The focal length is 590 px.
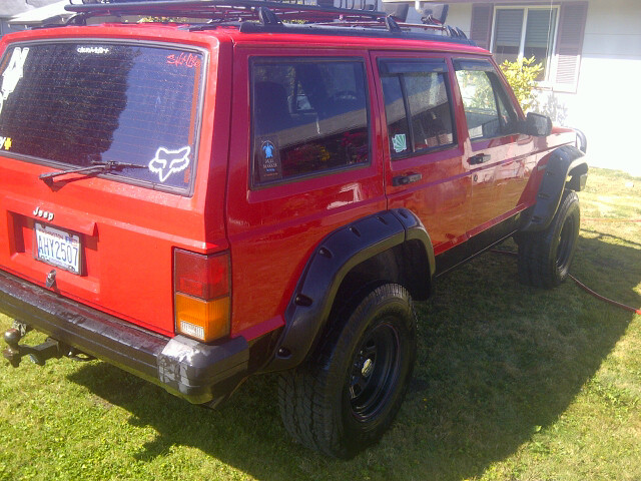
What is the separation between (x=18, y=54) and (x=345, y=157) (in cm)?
168

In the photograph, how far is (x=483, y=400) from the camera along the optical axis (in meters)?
3.54

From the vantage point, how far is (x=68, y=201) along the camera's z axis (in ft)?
8.30

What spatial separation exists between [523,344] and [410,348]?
1363mm

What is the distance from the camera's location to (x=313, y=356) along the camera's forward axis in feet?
8.86

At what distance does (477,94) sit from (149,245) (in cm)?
276

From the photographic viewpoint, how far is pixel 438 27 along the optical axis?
412cm

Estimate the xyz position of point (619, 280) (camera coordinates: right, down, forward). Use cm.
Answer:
(279, 37, 552)

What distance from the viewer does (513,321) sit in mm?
4578

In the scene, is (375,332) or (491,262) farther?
(491,262)

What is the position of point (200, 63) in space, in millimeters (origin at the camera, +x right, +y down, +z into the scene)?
(-453, -669, 2234)

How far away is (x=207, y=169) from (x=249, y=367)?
2.74 feet

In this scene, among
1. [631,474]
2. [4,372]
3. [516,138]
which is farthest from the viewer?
[516,138]

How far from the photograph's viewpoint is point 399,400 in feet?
10.6

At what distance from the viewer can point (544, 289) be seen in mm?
5211

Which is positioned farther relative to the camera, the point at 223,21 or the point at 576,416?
the point at 576,416

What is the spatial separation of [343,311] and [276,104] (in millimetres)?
995

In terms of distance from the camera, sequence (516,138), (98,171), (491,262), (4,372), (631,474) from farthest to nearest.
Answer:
(491,262) → (516,138) → (4,372) → (631,474) → (98,171)

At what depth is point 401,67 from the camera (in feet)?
10.6

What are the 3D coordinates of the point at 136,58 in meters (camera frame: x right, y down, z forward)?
(-0.75, -0.74, 2.40)

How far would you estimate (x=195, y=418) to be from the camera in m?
3.22

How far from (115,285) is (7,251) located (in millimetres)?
781

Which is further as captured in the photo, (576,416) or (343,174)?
(576,416)
